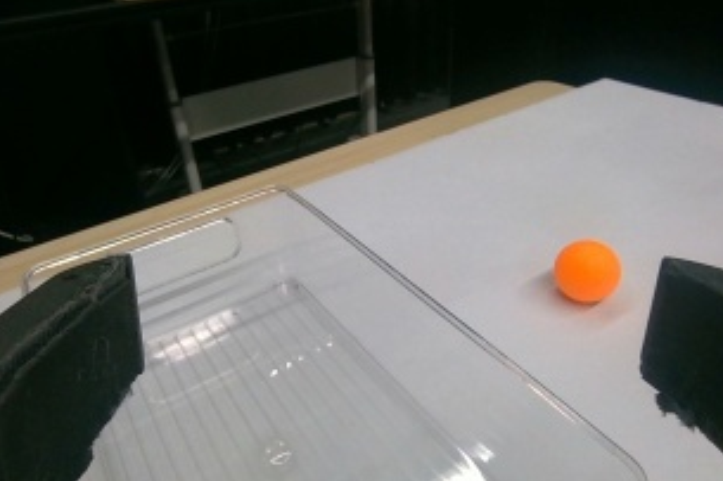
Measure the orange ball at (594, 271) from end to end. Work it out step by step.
True span: about 3.8 cm
Edges: (555, 271), (619, 271)
Span in pixels = 619 - 555 = 64 px
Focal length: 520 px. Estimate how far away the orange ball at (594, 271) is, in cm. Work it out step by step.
Depth = focal length * true span / span in pixels = 520 * 3.8 / 64 = 30.9 cm
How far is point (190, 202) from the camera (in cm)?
55.6
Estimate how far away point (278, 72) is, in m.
2.136
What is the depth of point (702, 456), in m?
0.248
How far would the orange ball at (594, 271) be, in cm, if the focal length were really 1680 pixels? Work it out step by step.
Depth = focal length * true span / span in pixels = 1680 * 3.8 / 64 = 99.8 cm
